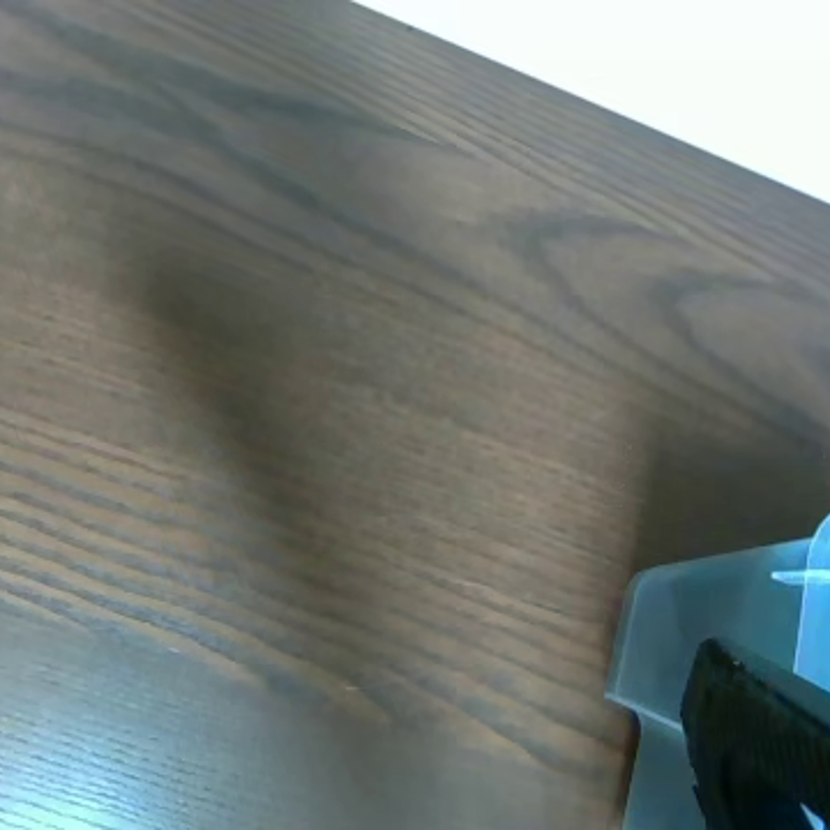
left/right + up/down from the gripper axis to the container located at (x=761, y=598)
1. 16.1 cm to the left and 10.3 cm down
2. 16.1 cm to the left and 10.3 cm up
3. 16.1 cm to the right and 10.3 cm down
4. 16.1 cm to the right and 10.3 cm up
3
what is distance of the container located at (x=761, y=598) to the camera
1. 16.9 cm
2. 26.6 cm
2
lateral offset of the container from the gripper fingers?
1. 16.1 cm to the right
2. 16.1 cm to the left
1
